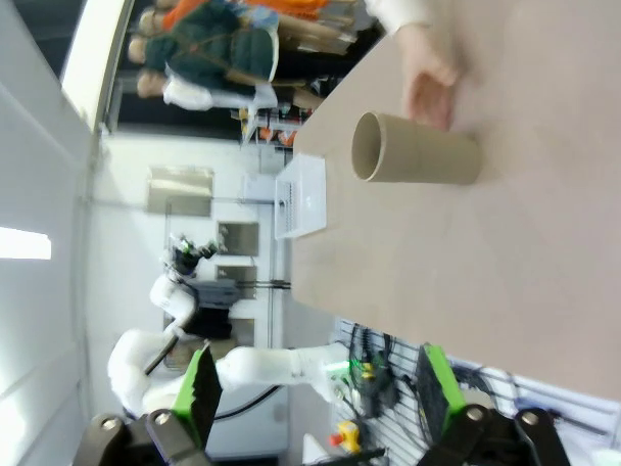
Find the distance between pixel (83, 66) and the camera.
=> 3338 millimetres.
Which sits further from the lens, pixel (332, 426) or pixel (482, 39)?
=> Pixel (332, 426).
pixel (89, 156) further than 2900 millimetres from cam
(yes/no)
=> Yes.
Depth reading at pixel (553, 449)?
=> 67 millimetres.
